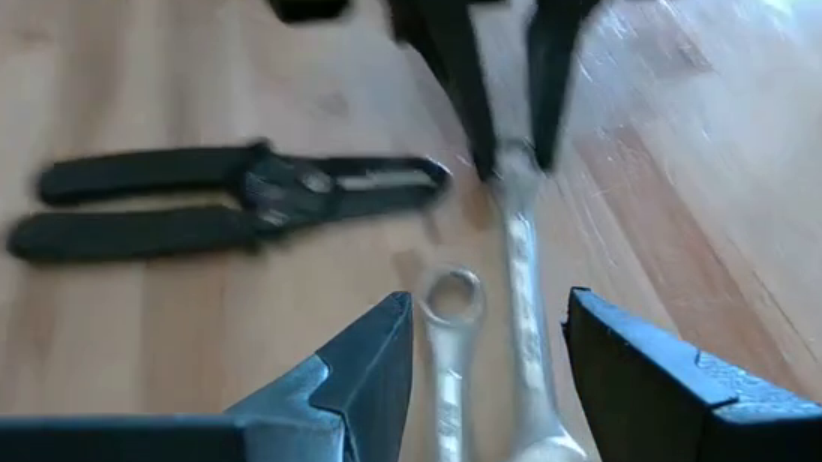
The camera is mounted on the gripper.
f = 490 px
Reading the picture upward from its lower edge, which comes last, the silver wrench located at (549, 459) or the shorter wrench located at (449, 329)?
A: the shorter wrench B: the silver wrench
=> A
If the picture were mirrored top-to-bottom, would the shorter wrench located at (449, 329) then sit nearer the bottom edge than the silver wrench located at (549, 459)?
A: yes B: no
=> A
